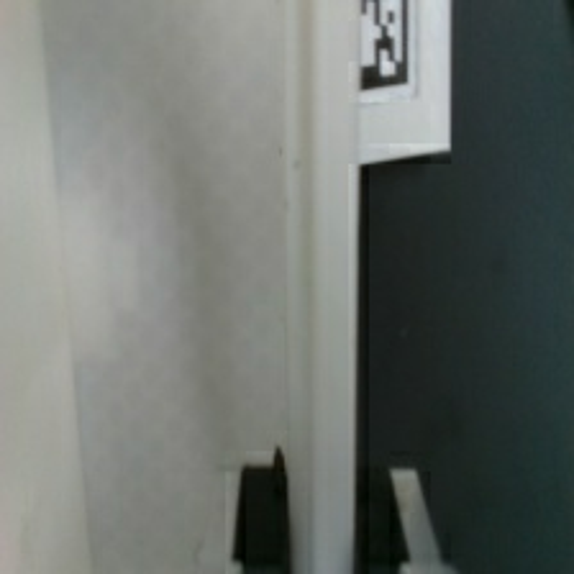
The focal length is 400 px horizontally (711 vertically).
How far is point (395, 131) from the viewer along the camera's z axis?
15.0 cm

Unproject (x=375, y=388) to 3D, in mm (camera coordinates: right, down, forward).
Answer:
(36, 25, 173)

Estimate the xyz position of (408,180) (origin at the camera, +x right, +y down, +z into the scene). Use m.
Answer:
(0.048, -0.023, 0.165)

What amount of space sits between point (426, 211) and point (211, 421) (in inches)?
3.83

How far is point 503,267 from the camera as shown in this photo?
16.9 cm

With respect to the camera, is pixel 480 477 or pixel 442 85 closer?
pixel 442 85

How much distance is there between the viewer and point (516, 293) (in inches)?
6.71

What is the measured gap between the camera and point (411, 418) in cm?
17.5

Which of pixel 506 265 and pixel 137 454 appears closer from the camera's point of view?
pixel 137 454

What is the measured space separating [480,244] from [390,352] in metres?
0.044

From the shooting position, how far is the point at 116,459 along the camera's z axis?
14.6cm

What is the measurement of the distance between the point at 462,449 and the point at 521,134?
7.8cm

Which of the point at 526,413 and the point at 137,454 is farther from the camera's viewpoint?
the point at 526,413

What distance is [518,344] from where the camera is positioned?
173 millimetres

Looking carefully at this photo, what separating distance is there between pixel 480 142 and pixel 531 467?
0.085 metres

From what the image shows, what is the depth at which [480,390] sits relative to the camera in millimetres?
175

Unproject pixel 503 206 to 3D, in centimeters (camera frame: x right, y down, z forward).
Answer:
(8.7, -1.8, 16.7)

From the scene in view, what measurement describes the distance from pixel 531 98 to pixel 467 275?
0.152ft

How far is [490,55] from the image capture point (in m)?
0.160

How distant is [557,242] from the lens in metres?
0.169

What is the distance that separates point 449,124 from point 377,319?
0.051 metres
